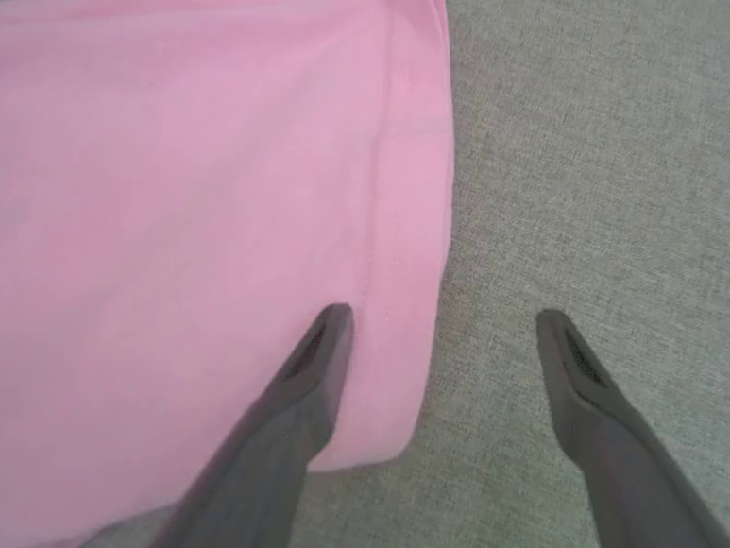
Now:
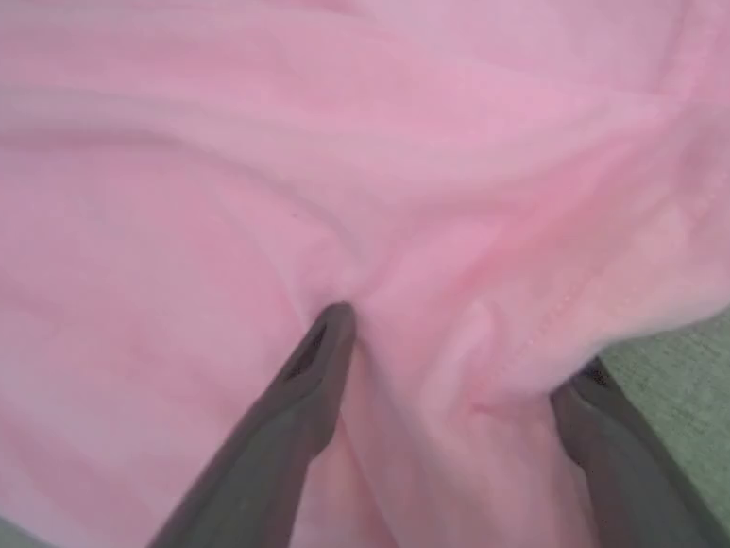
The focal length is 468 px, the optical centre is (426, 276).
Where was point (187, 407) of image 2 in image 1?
out of view
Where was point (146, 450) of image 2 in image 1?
out of view
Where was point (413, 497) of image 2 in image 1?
out of view
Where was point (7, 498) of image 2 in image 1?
out of view
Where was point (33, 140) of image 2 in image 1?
out of view
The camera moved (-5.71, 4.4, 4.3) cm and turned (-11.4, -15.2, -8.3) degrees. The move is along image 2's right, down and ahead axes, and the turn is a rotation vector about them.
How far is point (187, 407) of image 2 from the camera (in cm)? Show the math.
In image 1: out of view, so can't triangulate
Depth by eye ≈ 10.8 cm
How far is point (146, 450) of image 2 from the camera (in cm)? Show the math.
In image 1: out of view, so can't triangulate
Depth by eye ≈ 11.1 cm
